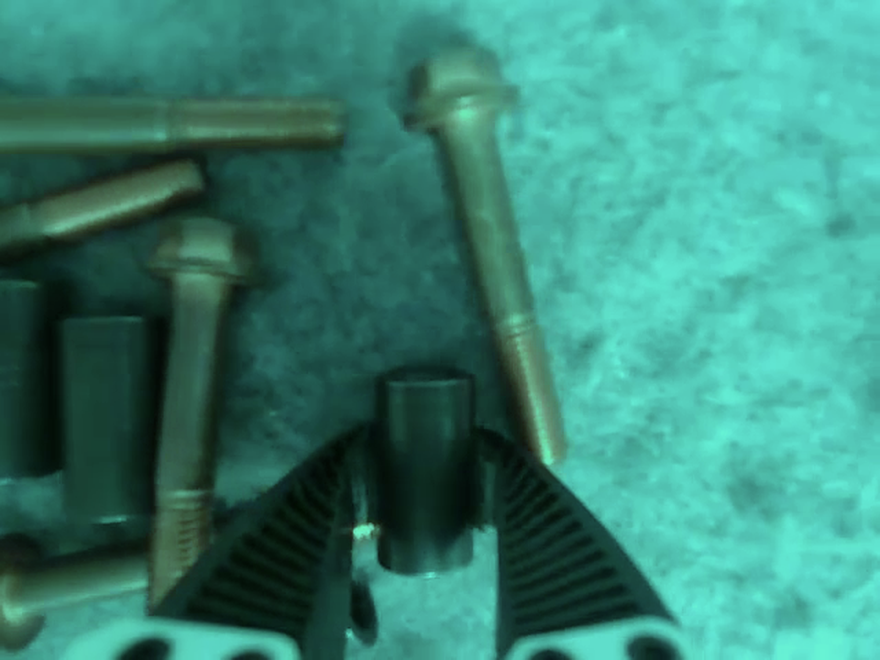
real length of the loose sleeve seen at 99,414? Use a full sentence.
The object referred to as the loose sleeve seen at 99,414 is roughly 3.5 cm long.
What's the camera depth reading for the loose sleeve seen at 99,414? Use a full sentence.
The loose sleeve seen at 99,414 sits 10.3 cm from the camera.
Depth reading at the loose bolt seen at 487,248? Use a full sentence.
The camera is separated from the loose bolt seen at 487,248 by 10.5 cm.
